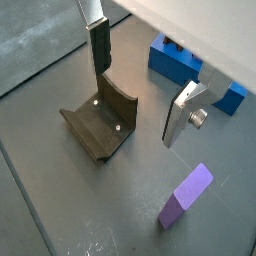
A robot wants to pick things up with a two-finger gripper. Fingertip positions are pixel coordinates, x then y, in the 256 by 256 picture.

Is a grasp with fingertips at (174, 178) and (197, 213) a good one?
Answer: Yes

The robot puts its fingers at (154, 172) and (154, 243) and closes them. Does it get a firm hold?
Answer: No

